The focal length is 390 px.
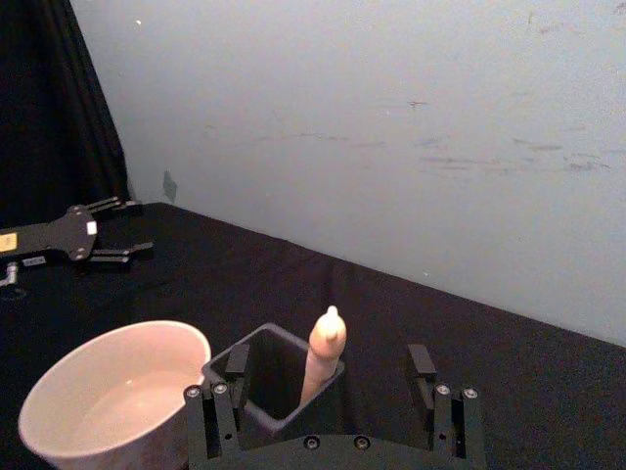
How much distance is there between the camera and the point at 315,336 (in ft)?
0.60

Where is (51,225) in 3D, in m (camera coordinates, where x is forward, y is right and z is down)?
(0.398, -0.271, -0.010)

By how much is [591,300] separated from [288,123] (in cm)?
41.7

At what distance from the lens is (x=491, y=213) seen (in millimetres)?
402

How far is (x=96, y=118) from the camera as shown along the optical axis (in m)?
0.91

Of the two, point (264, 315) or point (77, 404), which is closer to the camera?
point (77, 404)

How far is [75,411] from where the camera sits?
0.30 metres

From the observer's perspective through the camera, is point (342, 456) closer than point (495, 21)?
Yes

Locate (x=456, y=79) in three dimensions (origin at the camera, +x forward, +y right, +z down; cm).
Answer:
(37.5, 14.2, -15.2)

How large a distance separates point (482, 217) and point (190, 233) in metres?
0.51

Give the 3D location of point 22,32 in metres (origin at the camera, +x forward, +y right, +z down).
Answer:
(0.827, -0.626, -0.438)

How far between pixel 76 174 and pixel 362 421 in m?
0.94

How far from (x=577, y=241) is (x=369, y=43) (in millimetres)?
292

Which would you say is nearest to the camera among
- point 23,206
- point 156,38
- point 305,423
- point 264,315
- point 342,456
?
point 342,456

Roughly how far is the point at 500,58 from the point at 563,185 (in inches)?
5.05

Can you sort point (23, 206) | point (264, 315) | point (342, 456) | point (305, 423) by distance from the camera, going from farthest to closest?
1. point (23, 206)
2. point (264, 315)
3. point (305, 423)
4. point (342, 456)

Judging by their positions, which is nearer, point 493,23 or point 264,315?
point 493,23

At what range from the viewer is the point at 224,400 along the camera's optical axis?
0.416 ft

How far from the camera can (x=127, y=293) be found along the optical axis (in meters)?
0.54

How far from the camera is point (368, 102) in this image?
45.0 centimetres

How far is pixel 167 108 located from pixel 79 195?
41.1 centimetres

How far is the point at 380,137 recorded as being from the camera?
0.46m

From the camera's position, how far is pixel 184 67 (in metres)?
0.66
